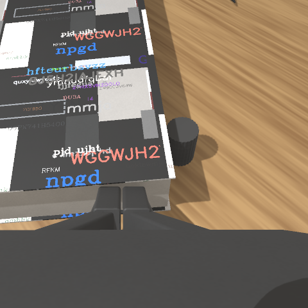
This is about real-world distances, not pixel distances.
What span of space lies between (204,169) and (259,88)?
0.243 ft

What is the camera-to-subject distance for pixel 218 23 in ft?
0.857

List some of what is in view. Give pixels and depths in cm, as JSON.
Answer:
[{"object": "cap", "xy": [182, 140], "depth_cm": 17.0}, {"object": "book", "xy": [12, 117], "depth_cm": 16.2}]

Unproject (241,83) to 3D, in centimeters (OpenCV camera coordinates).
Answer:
(5.7, -4.7, 22.5)

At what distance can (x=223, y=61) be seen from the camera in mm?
237

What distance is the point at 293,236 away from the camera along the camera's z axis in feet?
0.227

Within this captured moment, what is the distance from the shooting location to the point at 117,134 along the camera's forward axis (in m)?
0.157

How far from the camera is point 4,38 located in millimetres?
198

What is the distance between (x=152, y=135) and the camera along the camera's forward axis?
0.516 ft

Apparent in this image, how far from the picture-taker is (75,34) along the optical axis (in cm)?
20.0

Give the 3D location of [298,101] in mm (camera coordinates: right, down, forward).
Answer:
(89, -33, 217)

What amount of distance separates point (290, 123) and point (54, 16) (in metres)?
0.163

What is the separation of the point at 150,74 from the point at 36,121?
6.7 cm

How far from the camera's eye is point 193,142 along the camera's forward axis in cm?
17.3
